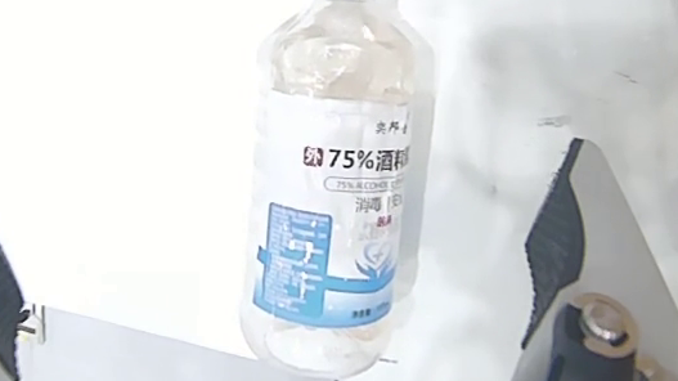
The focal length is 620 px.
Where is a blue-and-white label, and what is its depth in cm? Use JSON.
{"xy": [329, 164], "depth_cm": 23.0}
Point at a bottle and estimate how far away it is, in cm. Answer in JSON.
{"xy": [336, 74], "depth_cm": 22.9}
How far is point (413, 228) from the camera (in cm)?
28.9
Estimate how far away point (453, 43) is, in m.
0.27
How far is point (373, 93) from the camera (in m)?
0.23
